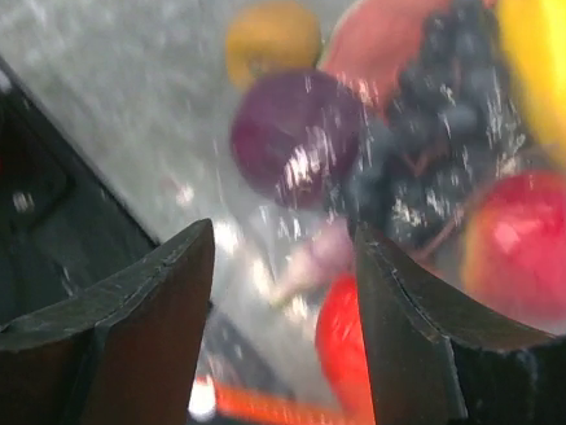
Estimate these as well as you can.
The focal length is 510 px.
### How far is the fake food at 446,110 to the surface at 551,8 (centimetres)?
7.6 centimetres

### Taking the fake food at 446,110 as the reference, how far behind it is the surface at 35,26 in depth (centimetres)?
The surface at 35,26 sits 19.5 centimetres further back.

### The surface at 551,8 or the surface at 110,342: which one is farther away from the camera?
Farther: the surface at 551,8

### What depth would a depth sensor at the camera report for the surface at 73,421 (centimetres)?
It's 6.4 centimetres away.

